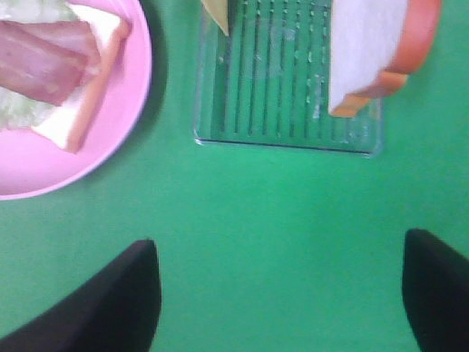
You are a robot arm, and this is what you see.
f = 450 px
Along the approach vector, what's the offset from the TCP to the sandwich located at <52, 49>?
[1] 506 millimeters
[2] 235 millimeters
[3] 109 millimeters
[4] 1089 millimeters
[2] 235 millimeters
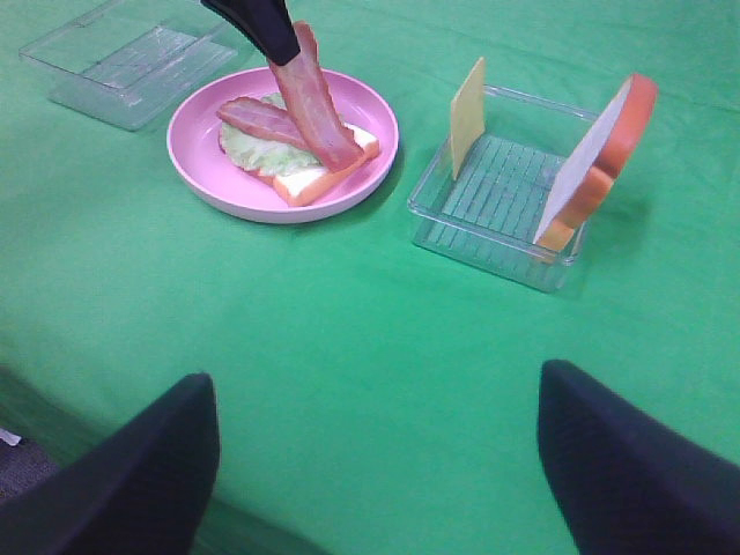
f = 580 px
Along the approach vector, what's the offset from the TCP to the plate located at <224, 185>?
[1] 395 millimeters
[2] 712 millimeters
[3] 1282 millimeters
[1] 395 millimeters
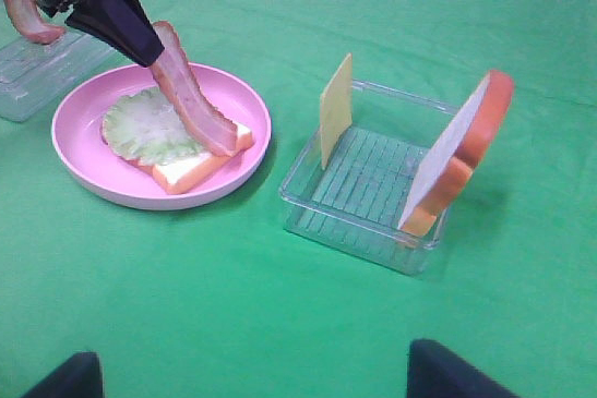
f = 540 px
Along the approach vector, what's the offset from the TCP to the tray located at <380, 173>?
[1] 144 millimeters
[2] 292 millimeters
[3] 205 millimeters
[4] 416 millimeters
[4] 416 millimeters
